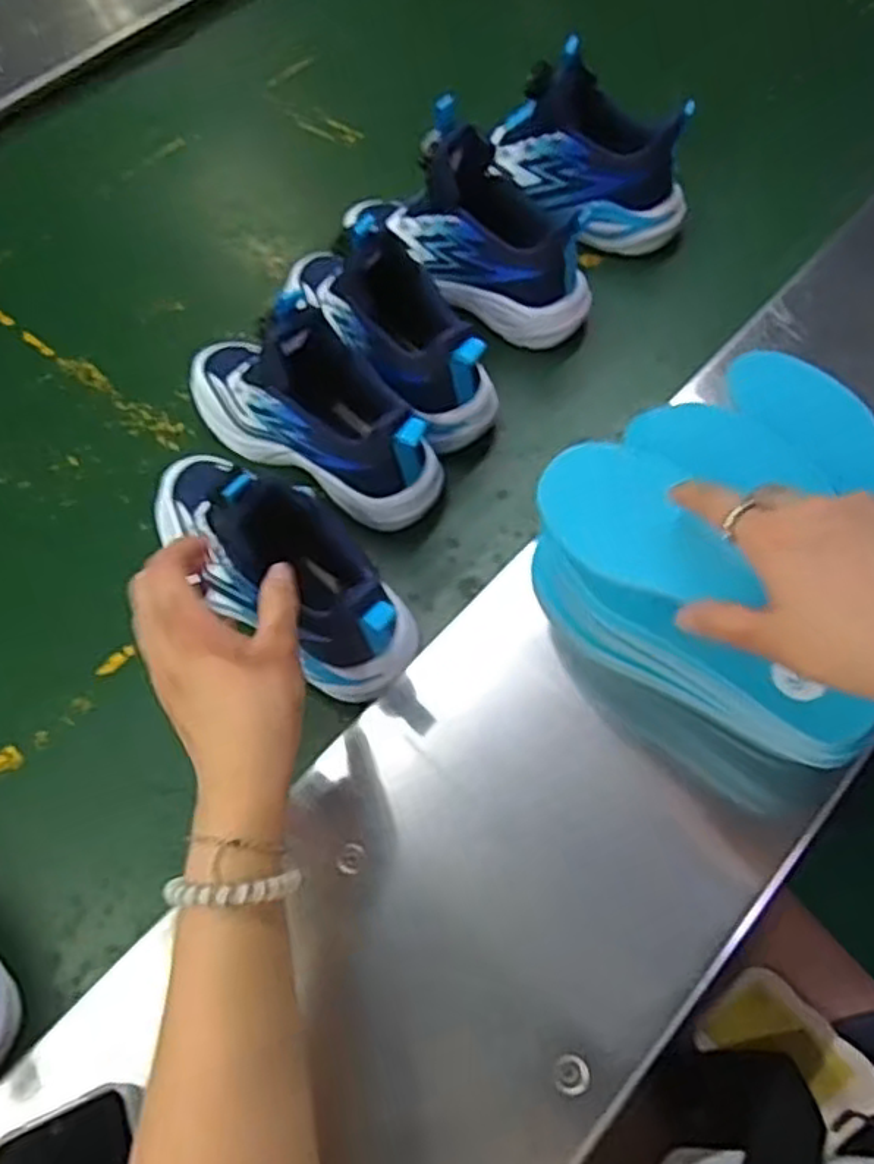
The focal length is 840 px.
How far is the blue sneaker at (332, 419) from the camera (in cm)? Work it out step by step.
Opposite edges: (228, 341), (408, 528)
Actual size across the line of sight ≈ 18.2 cm
Apparent size = √((408 − 228)² + (528 − 341)²) = 260 px
Distance = focal length × actual size ÷ apparent size = 840 × 18.2 ÷ 260 = 58.8 cm
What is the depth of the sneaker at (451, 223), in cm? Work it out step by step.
Opposite edges: (369, 200), (550, 350)
Actual size across the line of sight ≈ 18.6 cm
Apparent size = √((550 − 369)² + (350 − 200)²) = 235 px
Distance = focal length × actual size ÷ apparent size = 840 × 18.6 ÷ 235 = 66.5 cm
